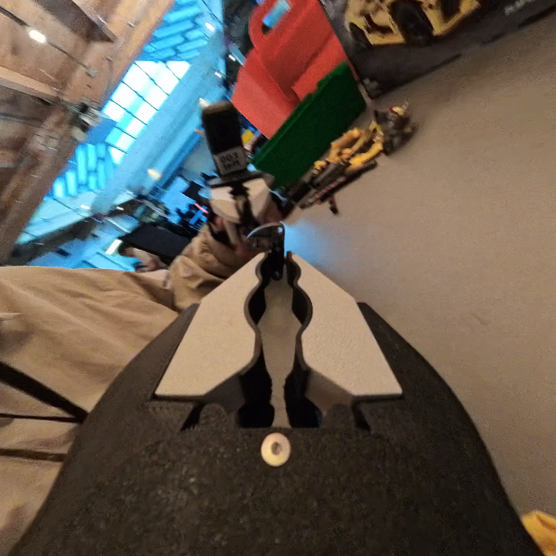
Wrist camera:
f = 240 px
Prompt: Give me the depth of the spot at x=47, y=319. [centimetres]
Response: 33.8 centimetres

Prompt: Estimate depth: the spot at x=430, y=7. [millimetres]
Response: 343 millimetres

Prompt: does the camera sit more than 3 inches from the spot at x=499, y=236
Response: yes

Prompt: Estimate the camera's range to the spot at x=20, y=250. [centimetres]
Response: 503.7 centimetres

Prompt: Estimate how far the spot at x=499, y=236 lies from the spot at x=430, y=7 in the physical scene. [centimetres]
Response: 40.0 centimetres

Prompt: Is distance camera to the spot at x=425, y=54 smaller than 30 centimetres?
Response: no

